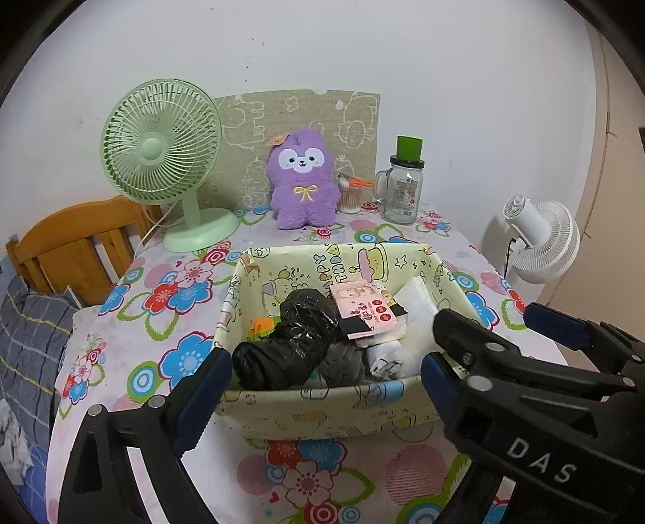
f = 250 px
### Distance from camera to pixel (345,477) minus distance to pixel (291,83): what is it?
-0.256 m

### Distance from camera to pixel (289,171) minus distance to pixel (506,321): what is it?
0.158 m

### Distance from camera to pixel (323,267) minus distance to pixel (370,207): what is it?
-0.335 m

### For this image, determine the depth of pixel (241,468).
0.159 m

